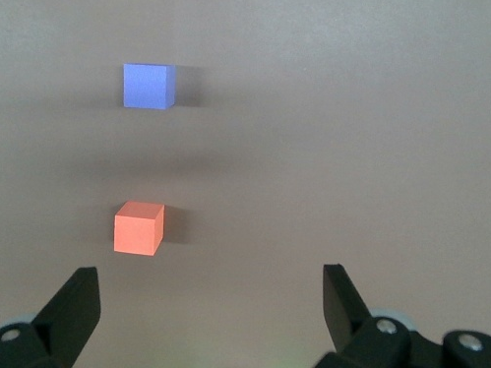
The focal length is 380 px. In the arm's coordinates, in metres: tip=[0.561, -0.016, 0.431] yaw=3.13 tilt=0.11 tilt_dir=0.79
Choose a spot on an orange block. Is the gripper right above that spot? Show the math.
Orange block: at (139, 220)
Going straight down, the gripper lands at: (248, 117)
Error right in the image ≈ -0.161 m
Error up in the image ≈ -0.147 m
Image right, in the arm's axes = (cos(yaw), sin(yaw)) = (cos(3.13), sin(3.13)) = (-1.000, 0.012)
Image up, in the arm's axes = (-sin(yaw), cos(yaw)) = (-0.012, -1.000)
Move = error right · image right + error up · image up = -0.161 · (-1.000, 0.012) + (-0.147) · (-0.012, -1.000) = (0.163, 0.145) m
Target = tip + move = (0.561, -0.016) + (0.163, 0.145) = (0.724, 0.129) m
Length of the move = √(0.163² + 0.145²) = 0.218 m
Lined up (within 0.02 m)? 0.218 ≥ 0.02, so no
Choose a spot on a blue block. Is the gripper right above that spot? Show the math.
Blue block: at (150, 83)
Going straight down, the gripper lands at: (248, 117)
Error right in the image ≈ -0.132 m
Error up in the image ≈ 0.057 m
Image right, in the arm's axes = (cos(yaw), sin(yaw)) = (cos(3.13), sin(3.13)) = (-1.000, 0.012)
Image up, in the arm's axes = (-sin(yaw), cos(yaw)) = (-0.012, -1.000)
Move = error right · image right + error up · image up = -0.132 · (-1.000, 0.012) + 0.057 · (-0.012, -1.000) = (0.131, -0.059) m
Target = tip + move = (0.561, -0.016) + (0.131, -0.059) = (0.692, -0.075) m
Length of the move = √(0.131² + (-0.059)²) = 0.144 m
Lined up (within 0.02 m)? 0.144 ≥ 0.02, so no
